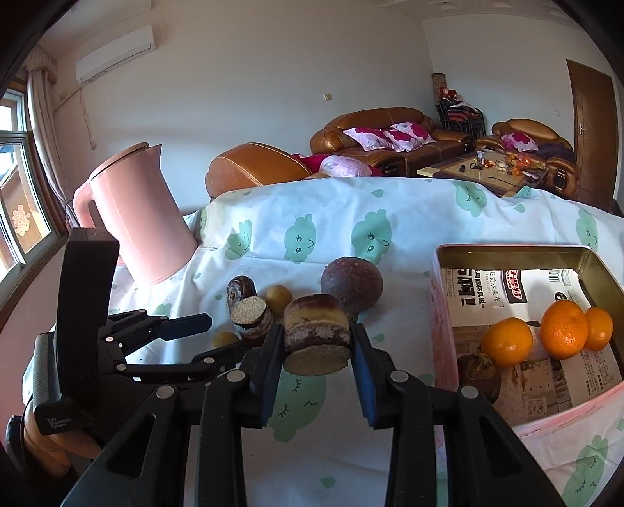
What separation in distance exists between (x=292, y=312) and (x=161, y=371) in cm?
9.3

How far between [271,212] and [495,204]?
0.28m

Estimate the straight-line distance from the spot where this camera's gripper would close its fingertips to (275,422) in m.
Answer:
0.07

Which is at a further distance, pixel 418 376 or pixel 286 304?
pixel 286 304

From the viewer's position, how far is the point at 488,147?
2260 mm

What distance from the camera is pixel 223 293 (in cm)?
26.2

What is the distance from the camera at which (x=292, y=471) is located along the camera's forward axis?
0.348 feet

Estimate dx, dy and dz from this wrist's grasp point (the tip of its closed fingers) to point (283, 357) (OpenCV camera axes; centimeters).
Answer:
(-1.5, 0.3, -2.8)

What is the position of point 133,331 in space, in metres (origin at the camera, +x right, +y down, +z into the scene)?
(-0.143, 0.049, 0.145)

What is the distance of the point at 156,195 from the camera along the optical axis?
29.7 cm

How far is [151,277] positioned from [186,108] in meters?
2.17

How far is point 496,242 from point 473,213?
1.57 inches

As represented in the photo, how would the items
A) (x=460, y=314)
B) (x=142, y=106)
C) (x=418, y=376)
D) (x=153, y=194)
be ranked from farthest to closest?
(x=142, y=106)
(x=153, y=194)
(x=460, y=314)
(x=418, y=376)

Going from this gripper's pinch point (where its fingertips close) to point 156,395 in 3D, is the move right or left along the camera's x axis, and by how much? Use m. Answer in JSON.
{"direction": "left", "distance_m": 0.053}

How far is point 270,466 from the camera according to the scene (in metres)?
0.11

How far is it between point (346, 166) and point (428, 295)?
1.19m

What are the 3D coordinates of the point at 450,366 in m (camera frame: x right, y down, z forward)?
(0.070, 0.050, 0.102)

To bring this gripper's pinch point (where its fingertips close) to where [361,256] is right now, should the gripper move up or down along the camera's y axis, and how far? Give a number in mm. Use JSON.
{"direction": "up", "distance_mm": 50}

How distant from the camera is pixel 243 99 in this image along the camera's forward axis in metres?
1.84

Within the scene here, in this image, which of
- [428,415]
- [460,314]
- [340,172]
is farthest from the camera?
[340,172]

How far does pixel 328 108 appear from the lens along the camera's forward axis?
2.32m

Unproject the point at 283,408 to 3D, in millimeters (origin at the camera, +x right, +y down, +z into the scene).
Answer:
(-21, 96, 144)

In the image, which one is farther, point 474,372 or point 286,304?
point 286,304

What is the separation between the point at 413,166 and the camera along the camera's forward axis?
198.8 cm

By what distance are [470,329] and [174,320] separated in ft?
0.81

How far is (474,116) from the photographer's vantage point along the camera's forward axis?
2513 millimetres

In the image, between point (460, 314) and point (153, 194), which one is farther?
point (153, 194)
